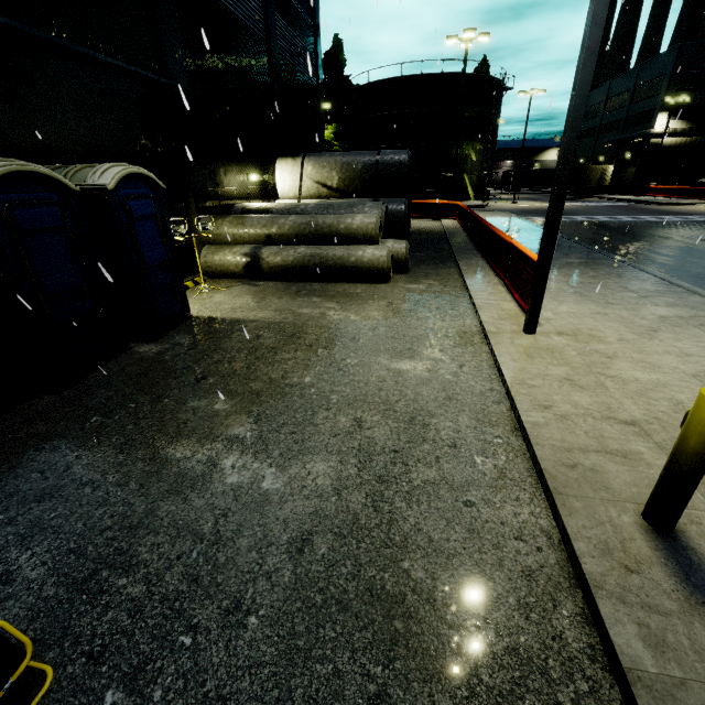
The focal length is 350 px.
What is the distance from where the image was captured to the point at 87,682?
6.92ft

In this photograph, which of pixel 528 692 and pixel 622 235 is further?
pixel 622 235

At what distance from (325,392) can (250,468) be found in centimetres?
158

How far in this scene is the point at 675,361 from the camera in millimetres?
5215

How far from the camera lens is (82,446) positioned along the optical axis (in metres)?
4.02

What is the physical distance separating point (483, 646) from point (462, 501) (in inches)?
44.2

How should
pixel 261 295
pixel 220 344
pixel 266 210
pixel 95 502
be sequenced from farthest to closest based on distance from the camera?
pixel 266 210 → pixel 261 295 → pixel 220 344 → pixel 95 502

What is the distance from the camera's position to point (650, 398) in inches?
173

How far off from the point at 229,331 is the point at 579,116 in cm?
662

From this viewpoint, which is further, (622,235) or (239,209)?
(622,235)

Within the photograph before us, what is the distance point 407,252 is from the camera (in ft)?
35.2

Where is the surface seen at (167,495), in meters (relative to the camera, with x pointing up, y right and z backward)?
(-1.36, -1.76, -3.37)

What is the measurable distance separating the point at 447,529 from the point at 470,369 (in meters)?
2.93

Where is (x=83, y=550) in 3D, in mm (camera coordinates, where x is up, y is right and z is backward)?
(-1614, -2198, -2877)

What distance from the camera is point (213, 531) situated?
9.86 feet

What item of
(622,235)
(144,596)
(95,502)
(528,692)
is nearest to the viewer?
(528,692)

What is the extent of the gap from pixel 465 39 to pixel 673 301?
2137 centimetres

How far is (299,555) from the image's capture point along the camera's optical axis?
2.79 m

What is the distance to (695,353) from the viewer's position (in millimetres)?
5453

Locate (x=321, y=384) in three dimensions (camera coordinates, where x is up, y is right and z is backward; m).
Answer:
(-0.47, -0.46, -5.12)

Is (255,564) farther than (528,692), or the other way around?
(255,564)

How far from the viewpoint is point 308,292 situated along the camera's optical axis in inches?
370

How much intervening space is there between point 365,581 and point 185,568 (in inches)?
54.5
